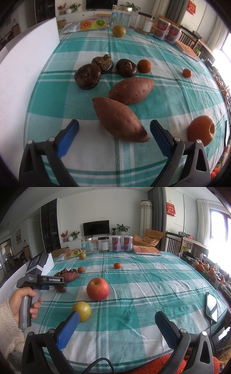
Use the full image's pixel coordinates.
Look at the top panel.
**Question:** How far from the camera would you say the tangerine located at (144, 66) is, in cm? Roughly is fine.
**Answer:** 17

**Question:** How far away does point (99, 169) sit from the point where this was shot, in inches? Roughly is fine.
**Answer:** 3

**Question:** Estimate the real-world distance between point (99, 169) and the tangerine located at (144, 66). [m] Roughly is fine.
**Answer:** 0.20

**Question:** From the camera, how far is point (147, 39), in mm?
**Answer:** 314

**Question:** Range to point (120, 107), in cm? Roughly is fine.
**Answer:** 10

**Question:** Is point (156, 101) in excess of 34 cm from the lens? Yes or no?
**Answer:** No.

